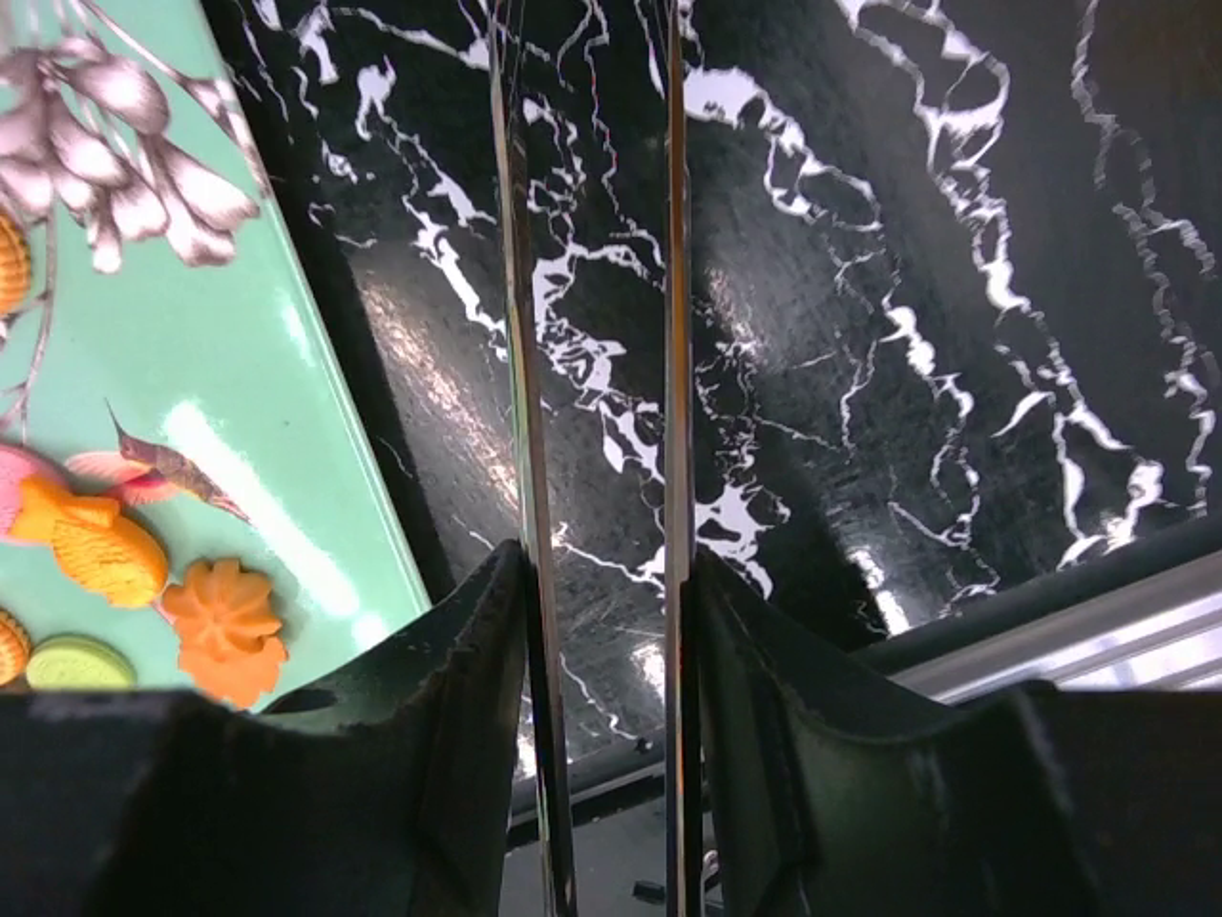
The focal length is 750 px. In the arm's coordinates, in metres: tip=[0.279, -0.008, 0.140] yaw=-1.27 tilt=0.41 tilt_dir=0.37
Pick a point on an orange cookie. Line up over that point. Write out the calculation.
Orange cookie: at (14, 640)
Spot straight below the gripper: (624, 356)
Error right in the picture ≈ -0.262 m
Error up in the picture ≈ -0.124 m
Picture right, in the arm's axes = (cos(yaw), sin(yaw)) = (cos(-1.27), sin(-1.27)) = (0.296, -0.955)
Picture up, in the arm's axes = (-sin(yaw), cos(yaw)) = (0.955, 0.296)
Move = error right × picture right + error up × picture up = -0.262 × (0.296, -0.955) + (-0.124) × (0.955, 0.296) = (-0.196, 0.214) m
New position = tip + move = (0.279, -0.008) + (-0.196, 0.214) = (0.083, 0.206) m
Distance to move = √((-0.196)² + 0.214²) = 0.290 m
Already lined up (within 0.02 m)? 0.290 ≥ 0.02, so no
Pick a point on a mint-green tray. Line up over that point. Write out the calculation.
Mint-green tray: at (210, 358)
Spot straight below the gripper: (624, 356)
Error right in the picture ≈ -0.146 m
Error up in the picture ≈ 0.002 m
Picture right, in the arm's axes = (cos(yaw), sin(yaw)) = (cos(-1.27), sin(-1.27)) = (0.296, -0.955)
Picture up, in the arm's axes = (-sin(yaw), cos(yaw)) = (0.955, 0.296)
Move = error right × picture right + error up × picture up = -0.146 × (0.296, -0.955) + 0.002 × (0.955, 0.296) = (-0.041, 0.140) m
New position = tip + move = (0.279, -0.008) + (-0.041, 0.140) = (0.238, 0.132) m
Distance to move = √((-0.041)² + 0.140²) = 0.146 m
Already lined up (within 0.02 m)? 0.146 ≥ 0.02, so no
